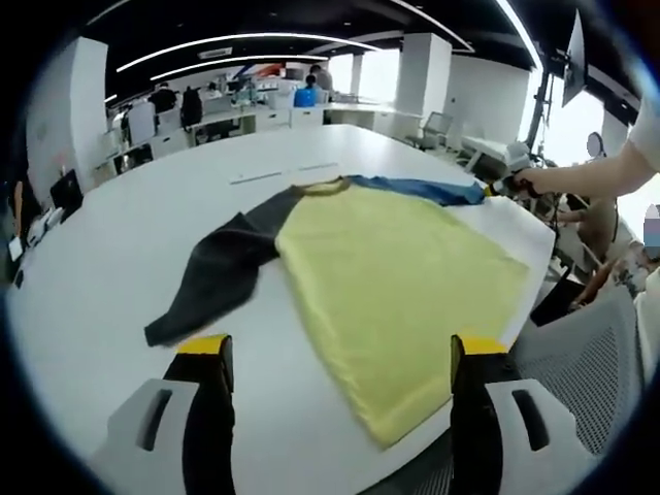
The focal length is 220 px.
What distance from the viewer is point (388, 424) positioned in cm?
13.3

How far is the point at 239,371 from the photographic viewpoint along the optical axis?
0.163 metres

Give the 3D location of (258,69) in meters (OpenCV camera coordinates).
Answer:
(-2.389, -5.129, 4.549)

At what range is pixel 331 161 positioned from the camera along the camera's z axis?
59.4cm

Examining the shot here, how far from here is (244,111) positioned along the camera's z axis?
2.063 metres

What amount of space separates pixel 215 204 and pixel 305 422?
15.87 inches

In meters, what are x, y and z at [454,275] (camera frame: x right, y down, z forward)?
(0.160, 0.044, 0.274)

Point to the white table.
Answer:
(93,258)

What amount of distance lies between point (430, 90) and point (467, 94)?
1.089m

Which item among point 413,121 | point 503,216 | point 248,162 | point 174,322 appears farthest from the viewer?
point 413,121

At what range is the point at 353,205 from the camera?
39.4 centimetres

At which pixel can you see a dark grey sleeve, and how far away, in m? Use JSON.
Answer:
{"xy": [222, 273], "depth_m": 0.247}

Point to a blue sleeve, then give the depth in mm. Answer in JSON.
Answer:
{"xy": [423, 189], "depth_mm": 476}

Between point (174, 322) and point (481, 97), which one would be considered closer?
point (174, 322)

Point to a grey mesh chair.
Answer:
(589, 372)

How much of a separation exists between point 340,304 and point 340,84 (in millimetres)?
6727

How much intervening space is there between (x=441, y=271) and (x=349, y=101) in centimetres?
472.6

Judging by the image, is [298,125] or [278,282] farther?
[298,125]

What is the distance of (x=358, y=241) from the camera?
31.5 centimetres

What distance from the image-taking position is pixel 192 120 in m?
1.551

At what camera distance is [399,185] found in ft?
1.589
